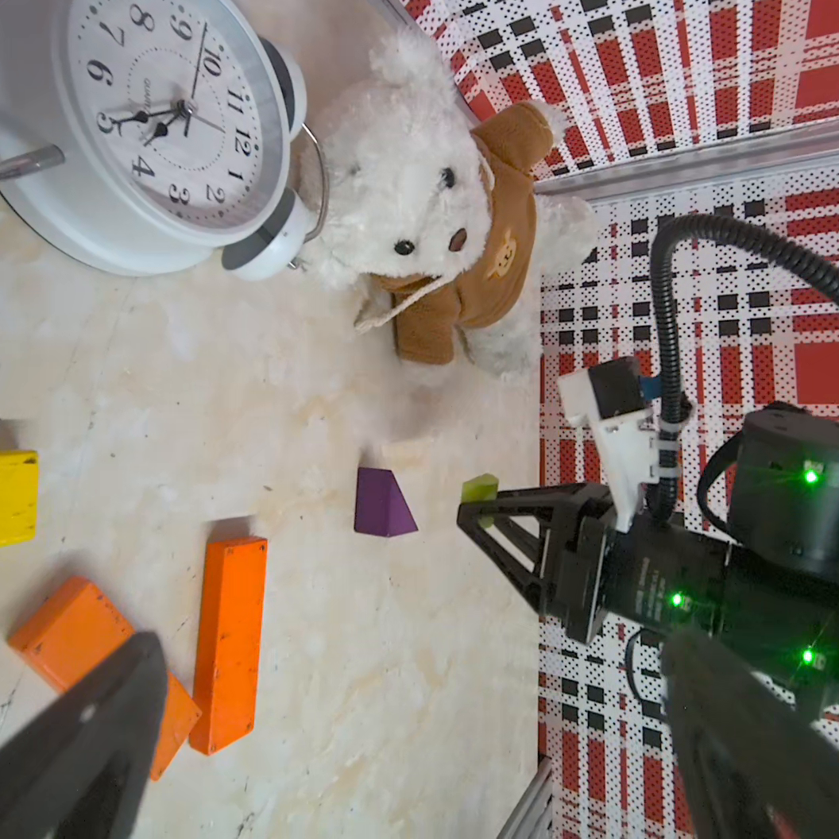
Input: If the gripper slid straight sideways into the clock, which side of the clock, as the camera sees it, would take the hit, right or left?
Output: right
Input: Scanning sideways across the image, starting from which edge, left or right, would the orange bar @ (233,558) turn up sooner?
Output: left
